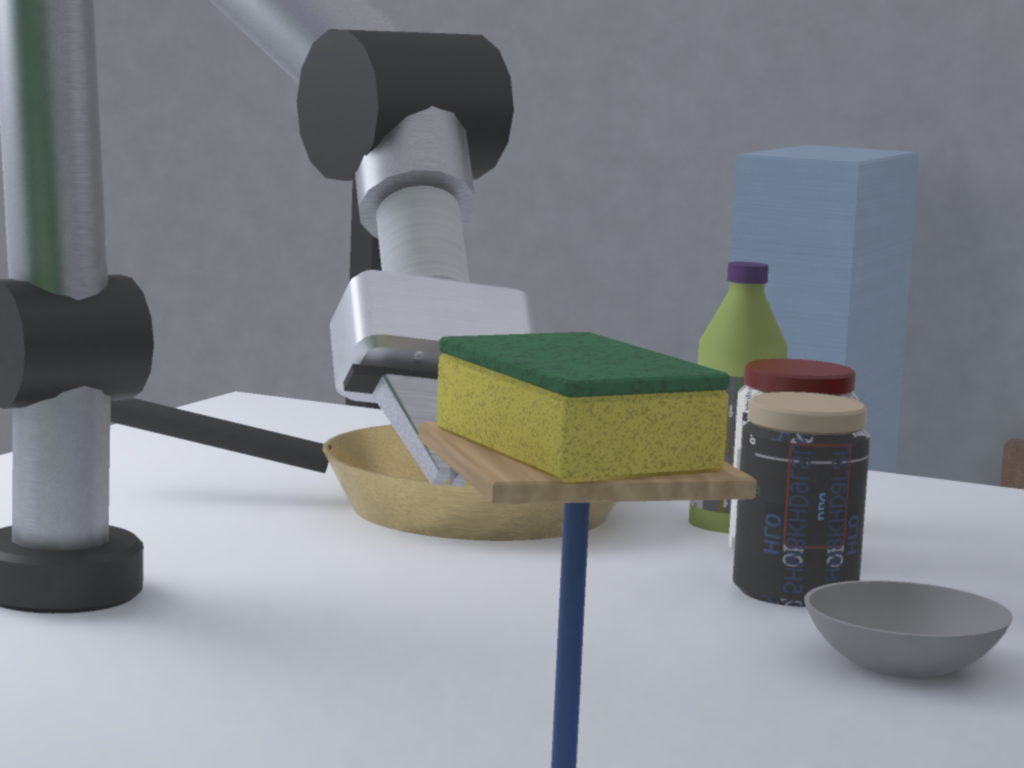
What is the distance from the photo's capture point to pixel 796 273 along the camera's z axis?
3467mm

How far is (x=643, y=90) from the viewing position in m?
4.199

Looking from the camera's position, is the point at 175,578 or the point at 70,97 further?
the point at 175,578

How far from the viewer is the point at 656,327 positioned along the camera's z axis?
425.4cm

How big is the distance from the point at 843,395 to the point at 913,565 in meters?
0.136

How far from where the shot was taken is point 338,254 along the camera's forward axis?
452.7 cm

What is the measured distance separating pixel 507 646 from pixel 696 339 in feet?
9.721

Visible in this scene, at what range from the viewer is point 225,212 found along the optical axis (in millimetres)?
4627

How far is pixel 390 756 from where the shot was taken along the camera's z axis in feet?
3.585

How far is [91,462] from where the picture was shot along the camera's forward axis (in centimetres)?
133.1

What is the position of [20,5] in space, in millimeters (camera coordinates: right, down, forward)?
(-294, -226, 1298)

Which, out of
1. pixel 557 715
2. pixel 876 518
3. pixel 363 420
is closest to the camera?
pixel 557 715

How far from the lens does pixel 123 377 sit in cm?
133.0

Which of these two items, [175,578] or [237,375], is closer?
[175,578]

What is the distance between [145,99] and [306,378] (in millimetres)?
700

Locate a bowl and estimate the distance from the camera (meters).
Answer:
[910, 617], 1.335 meters

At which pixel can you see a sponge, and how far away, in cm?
(583, 405), 75.5 cm

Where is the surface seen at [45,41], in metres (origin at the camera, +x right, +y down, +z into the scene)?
(-0.279, -0.205, 1.299)

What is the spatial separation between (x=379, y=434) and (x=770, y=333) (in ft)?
1.076
